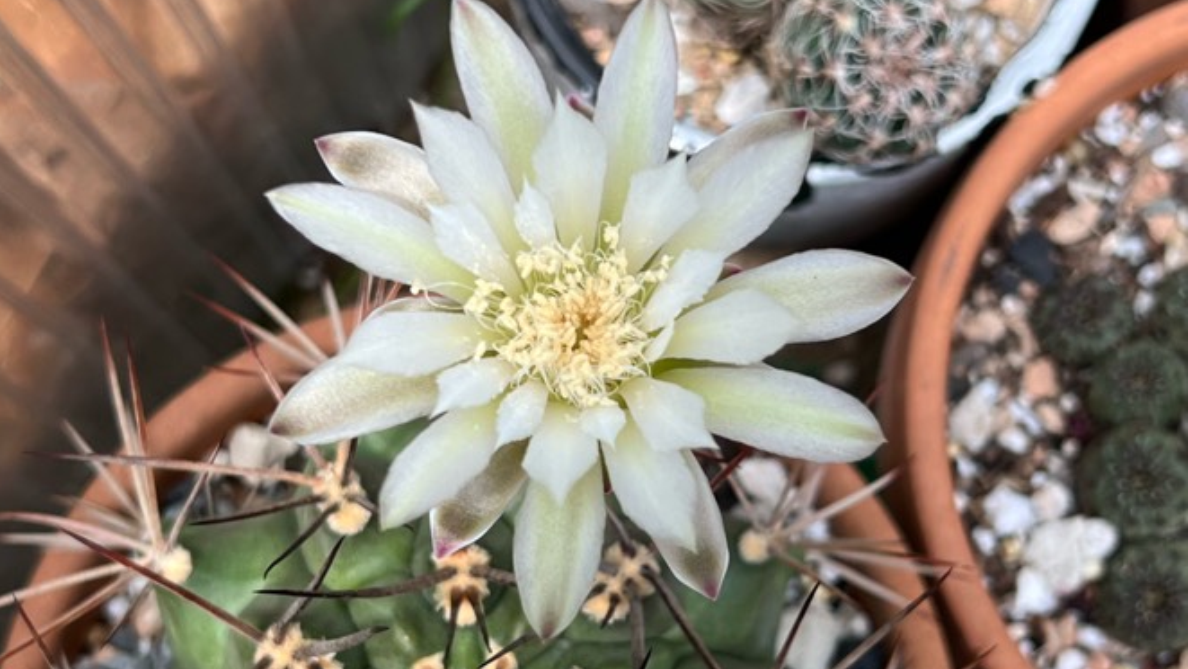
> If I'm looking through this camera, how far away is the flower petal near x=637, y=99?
Roughly 0.156 meters.
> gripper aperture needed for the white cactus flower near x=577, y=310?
Probably around 0.050 meters.
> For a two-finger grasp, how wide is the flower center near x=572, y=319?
Somewhere near 0.017 meters.
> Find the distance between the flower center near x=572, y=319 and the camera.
Looks like 0.158 meters.
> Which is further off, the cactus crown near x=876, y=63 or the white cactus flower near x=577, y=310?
My answer is the cactus crown.
